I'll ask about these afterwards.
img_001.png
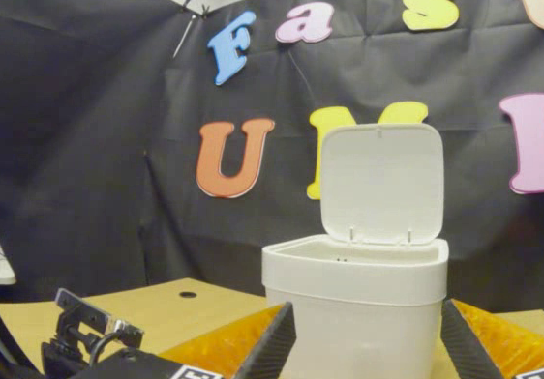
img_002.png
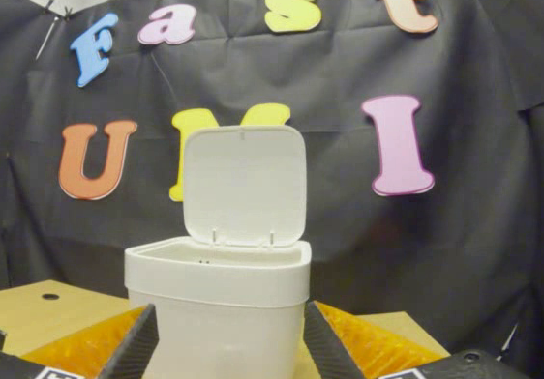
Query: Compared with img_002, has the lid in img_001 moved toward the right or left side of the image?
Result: Right
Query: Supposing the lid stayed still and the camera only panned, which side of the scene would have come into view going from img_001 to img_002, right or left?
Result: Right
